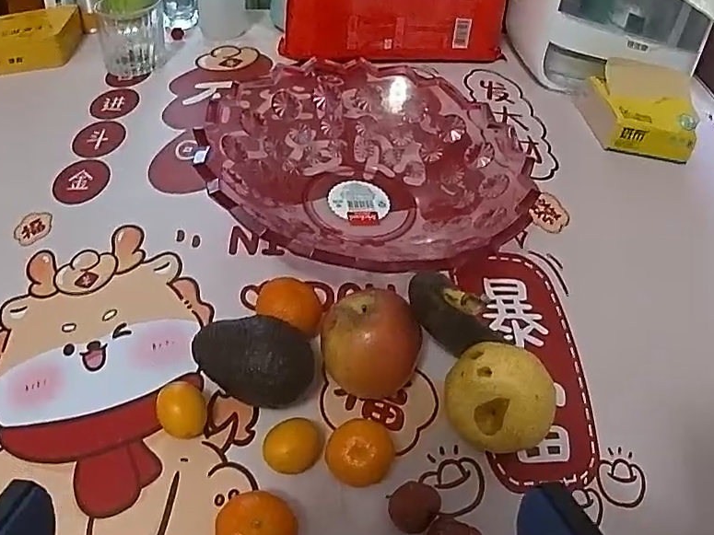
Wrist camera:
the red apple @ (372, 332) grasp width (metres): 0.06
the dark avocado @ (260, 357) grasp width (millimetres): 54
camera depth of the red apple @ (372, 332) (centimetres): 34
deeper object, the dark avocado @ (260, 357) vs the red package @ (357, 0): red package
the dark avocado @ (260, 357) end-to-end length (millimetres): 79
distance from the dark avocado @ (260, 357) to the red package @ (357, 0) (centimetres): 46
